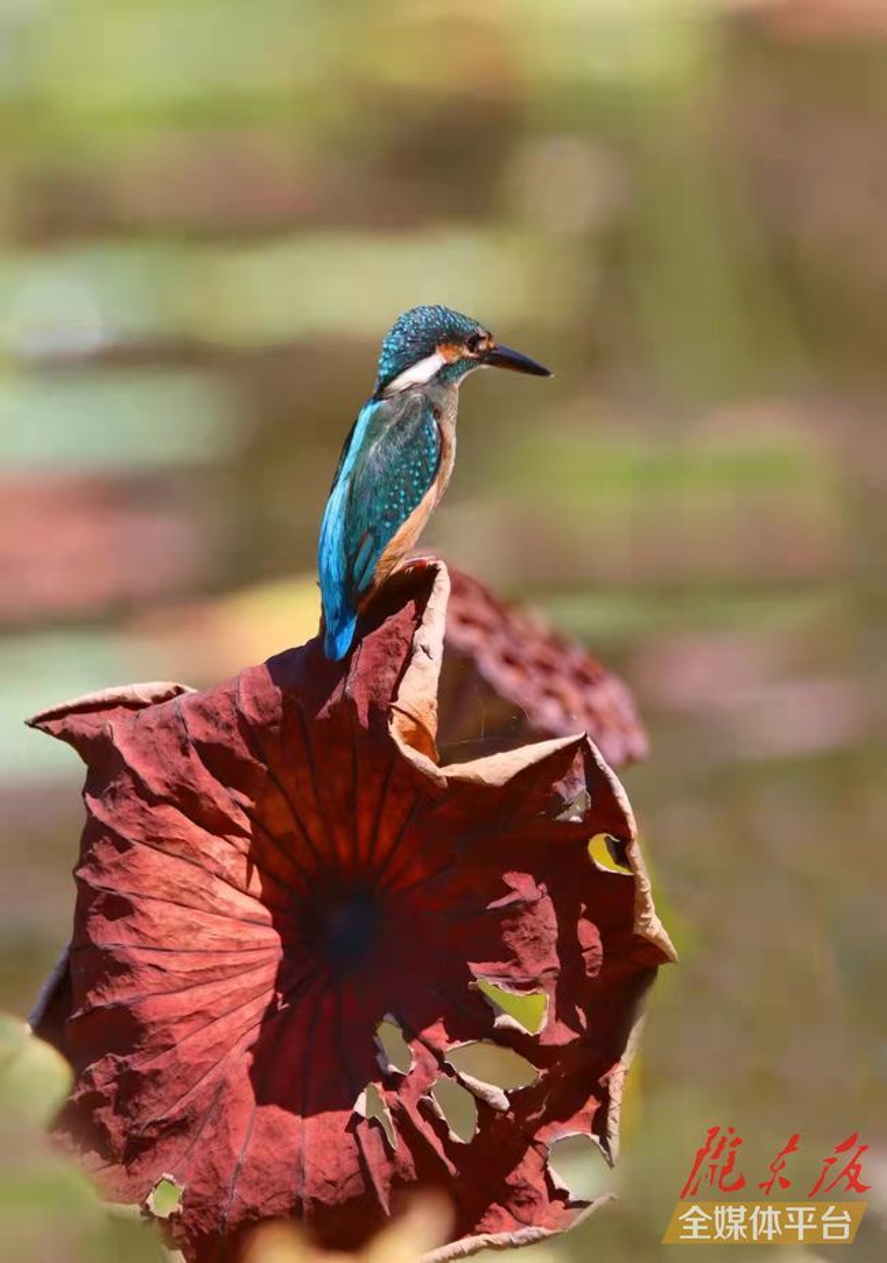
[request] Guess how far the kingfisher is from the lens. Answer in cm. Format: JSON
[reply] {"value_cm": 94}
